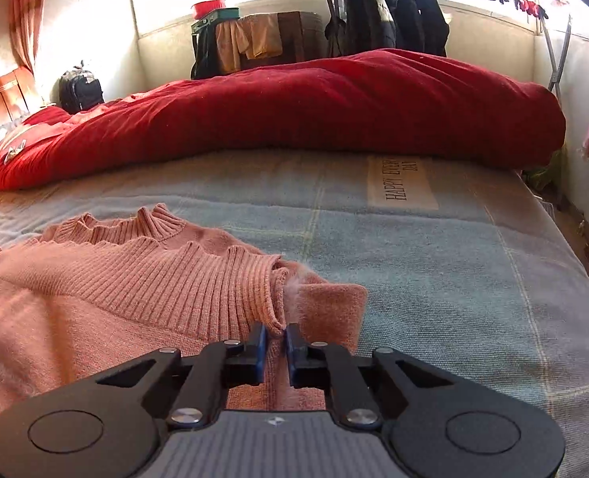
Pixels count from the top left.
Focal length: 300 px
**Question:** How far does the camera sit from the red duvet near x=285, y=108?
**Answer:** Somewhere near 15 inches.

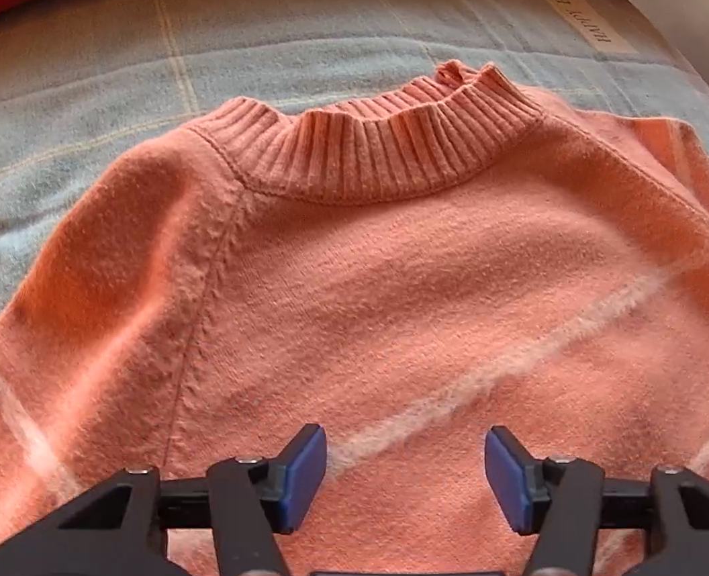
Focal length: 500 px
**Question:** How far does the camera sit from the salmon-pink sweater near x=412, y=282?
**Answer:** Somewhere near 8 inches.

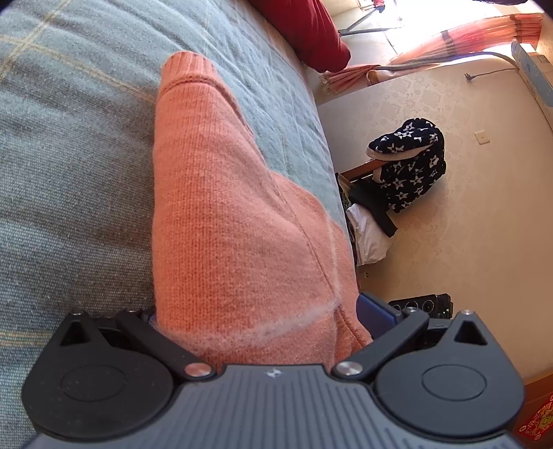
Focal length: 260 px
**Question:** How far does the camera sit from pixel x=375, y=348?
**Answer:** Somewhere near 3 inches.

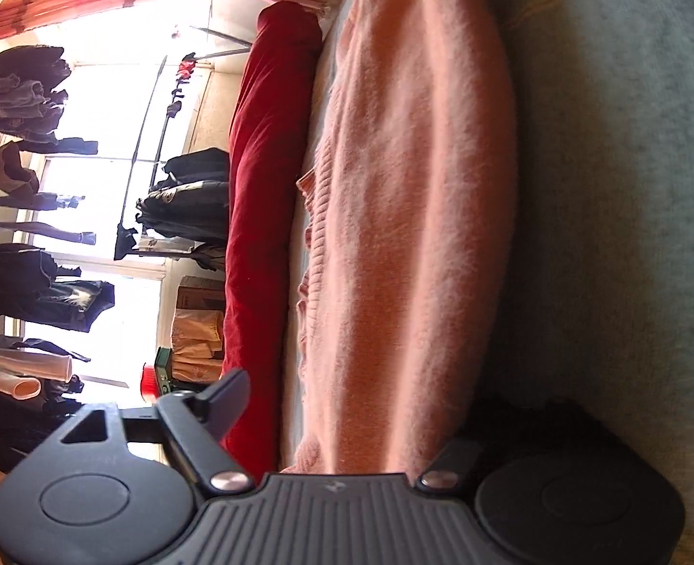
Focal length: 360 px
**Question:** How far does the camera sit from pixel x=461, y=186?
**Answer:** Somewhere near 4 inches.

